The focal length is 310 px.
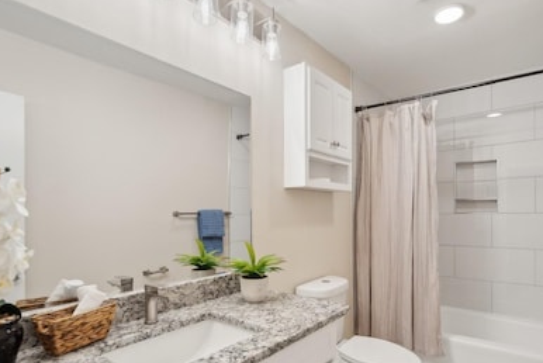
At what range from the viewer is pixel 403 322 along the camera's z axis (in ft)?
6.93

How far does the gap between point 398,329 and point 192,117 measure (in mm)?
2007

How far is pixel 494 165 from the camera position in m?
2.56

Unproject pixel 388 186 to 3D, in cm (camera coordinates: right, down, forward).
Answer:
(90, 5, 232)

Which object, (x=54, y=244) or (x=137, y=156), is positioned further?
(x=137, y=156)

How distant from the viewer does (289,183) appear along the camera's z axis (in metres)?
1.78

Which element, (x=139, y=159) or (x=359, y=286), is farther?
(x=359, y=286)

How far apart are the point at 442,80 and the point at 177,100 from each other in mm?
2325

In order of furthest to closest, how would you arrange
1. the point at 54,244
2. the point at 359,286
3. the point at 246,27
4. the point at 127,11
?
the point at 359,286, the point at 246,27, the point at 127,11, the point at 54,244

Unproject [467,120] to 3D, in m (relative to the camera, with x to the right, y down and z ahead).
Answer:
(1.73, -0.52, 2.70)

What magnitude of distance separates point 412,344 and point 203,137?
1980 millimetres

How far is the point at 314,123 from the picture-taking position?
1.81 meters

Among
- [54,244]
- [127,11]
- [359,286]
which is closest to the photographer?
[54,244]

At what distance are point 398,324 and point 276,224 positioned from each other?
1296mm

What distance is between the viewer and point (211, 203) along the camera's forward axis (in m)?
1.46

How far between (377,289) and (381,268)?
164 millimetres

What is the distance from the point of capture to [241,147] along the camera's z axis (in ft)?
5.24

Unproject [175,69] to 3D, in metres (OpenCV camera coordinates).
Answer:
(-0.38, -0.44, 1.36)

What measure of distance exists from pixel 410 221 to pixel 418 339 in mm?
842

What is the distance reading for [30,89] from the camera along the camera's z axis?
40.7 inches

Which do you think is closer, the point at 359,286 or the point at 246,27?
the point at 246,27

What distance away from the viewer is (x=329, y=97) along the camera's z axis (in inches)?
76.8

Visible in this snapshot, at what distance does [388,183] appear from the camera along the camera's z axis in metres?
2.32
